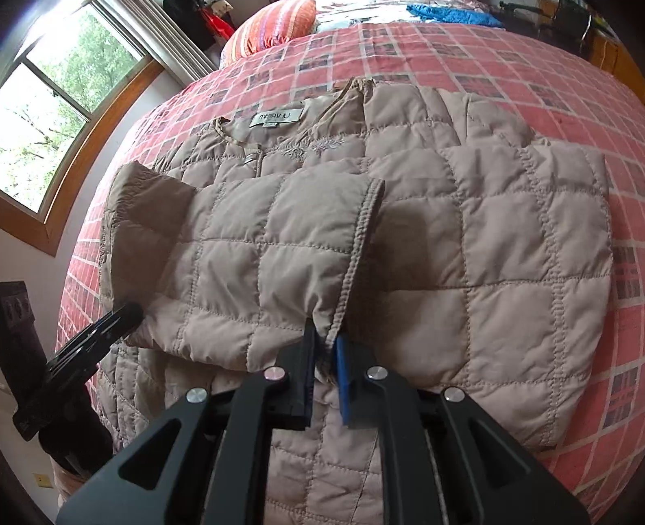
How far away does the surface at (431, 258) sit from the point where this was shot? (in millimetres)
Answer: Around 135 mm.
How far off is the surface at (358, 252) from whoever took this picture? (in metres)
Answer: The surface at (358, 252) sits about 0.110 m away.
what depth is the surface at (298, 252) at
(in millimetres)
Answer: The camera is 119 mm from the surface at (298, 252).
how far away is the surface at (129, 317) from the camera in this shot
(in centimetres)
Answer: Depth: 14.7 cm.
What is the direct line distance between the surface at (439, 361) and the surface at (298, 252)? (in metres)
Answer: Approximately 0.093 m.
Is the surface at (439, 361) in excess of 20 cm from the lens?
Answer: nope
